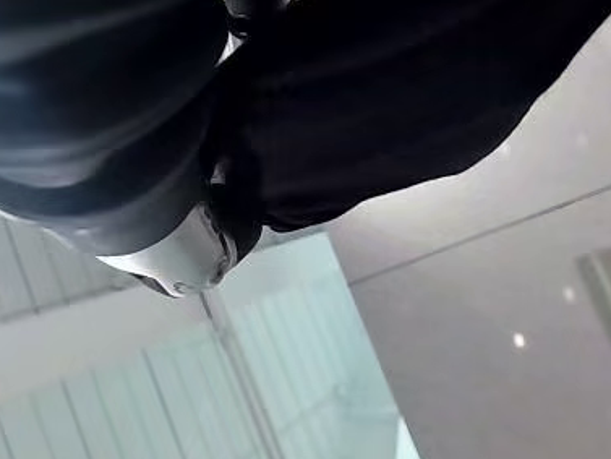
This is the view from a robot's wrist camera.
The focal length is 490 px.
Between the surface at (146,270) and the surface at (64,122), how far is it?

about 9.7cm

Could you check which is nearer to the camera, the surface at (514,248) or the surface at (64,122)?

the surface at (64,122)

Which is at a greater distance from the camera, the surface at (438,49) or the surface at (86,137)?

the surface at (438,49)

